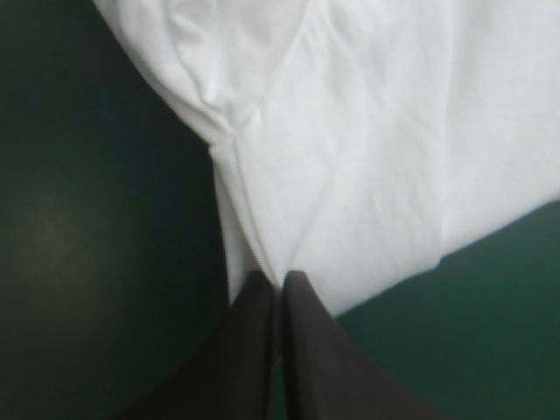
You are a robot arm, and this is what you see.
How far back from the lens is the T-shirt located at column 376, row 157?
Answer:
Roughly 138mm from the viewpoint.
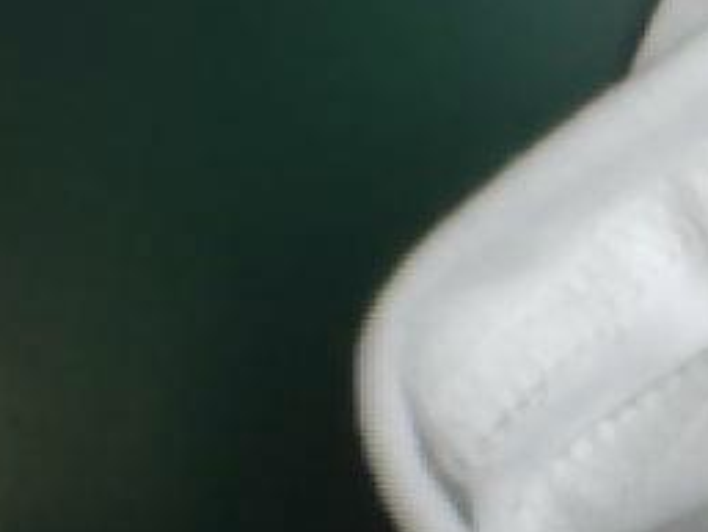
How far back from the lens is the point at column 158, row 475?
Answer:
Roughly 116mm from the viewpoint.
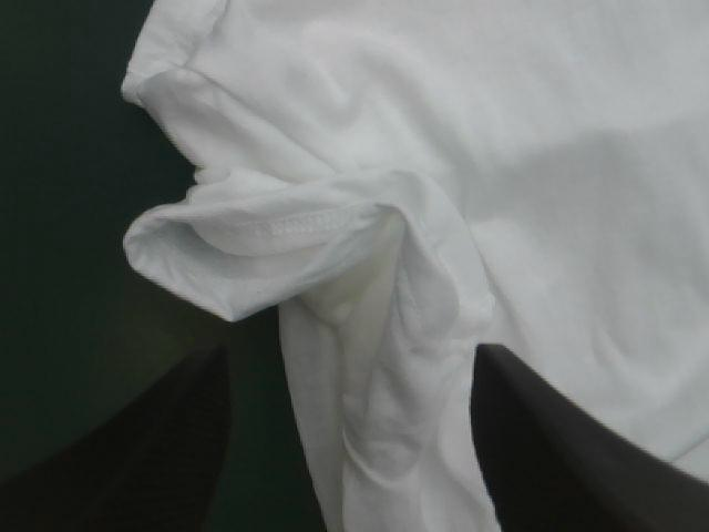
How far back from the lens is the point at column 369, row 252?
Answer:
Roughly 195mm from the viewpoint.
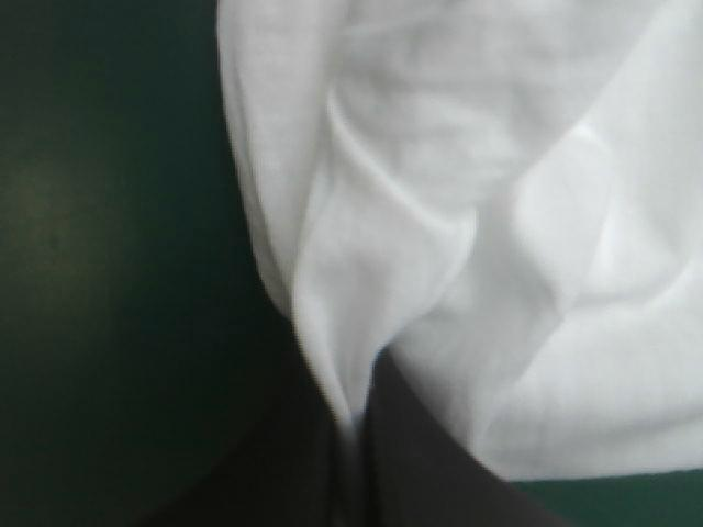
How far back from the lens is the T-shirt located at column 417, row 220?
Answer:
Roughly 110mm from the viewpoint.
